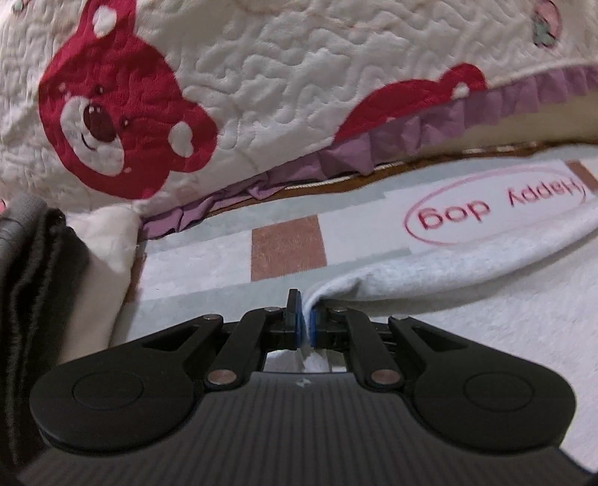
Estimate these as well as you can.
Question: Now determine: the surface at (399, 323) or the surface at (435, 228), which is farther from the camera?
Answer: The surface at (435, 228)

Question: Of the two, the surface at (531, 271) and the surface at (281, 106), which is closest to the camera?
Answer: The surface at (531, 271)

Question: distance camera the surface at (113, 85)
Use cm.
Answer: 20.2 centimeters

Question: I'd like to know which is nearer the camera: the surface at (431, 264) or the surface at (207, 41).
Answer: The surface at (431, 264)

